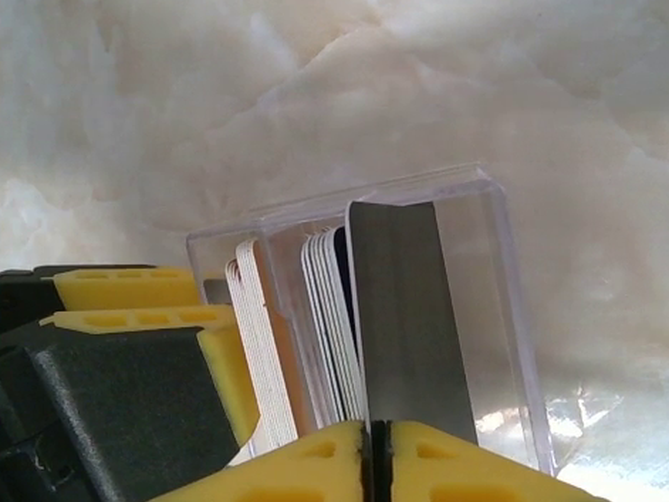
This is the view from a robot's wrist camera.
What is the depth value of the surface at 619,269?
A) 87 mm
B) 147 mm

B

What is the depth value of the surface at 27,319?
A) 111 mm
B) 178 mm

B

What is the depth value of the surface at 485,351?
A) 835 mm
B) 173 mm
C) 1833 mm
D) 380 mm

B

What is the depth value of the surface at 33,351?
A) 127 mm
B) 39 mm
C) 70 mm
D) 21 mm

A

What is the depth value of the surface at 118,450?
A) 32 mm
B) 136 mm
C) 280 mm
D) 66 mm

B

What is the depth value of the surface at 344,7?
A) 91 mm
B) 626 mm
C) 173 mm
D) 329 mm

C

